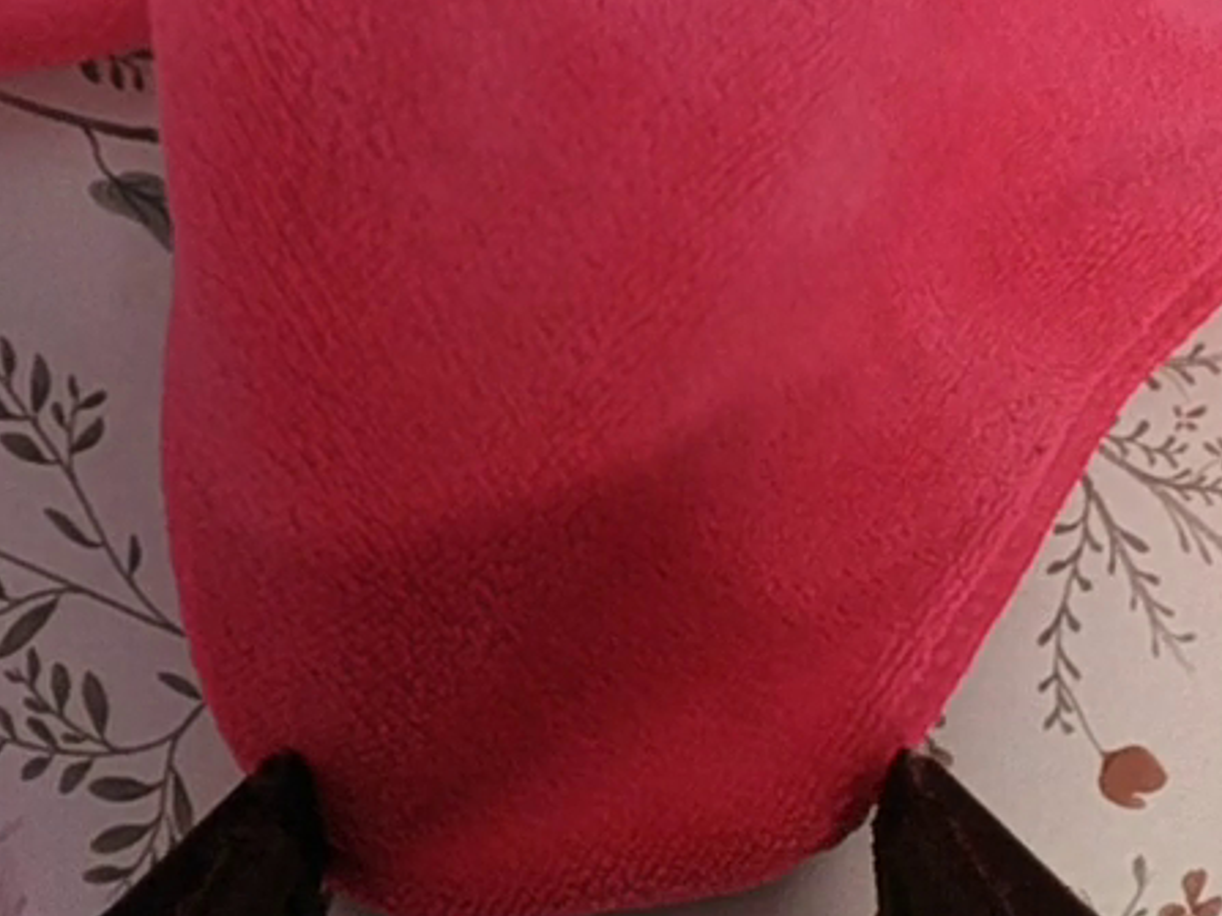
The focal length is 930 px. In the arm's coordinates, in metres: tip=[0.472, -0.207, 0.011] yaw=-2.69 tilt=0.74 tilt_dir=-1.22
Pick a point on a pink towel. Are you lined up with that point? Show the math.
Pink towel: pixel (725, 116)
Spot straight below the gripper: (602, 808)
Error right in the image: about 0.012 m
Error up in the image: about 0.070 m
Image right, in the arm's axes = (cos(yaw), sin(yaw)) = (cos(-2.69), sin(-2.69)) = (-0.900, -0.436)
Image up, in the arm's axes = (-sin(yaw), cos(yaw)) = (0.436, -0.900)
Move = error right * image right + error up * image up = 0.012 * (-0.900, -0.436) + 0.070 * (0.436, -0.900) = (0.020, -0.068) m
Target = tip + move = (0.472, -0.207) + (0.020, -0.068) = (0.492, -0.275) m
Length of the move = sqrt(0.020^2 + (-0.068)^2) = 0.071 m
Lined up (within 0.02 m)? 0.071 >= 0.02, so no
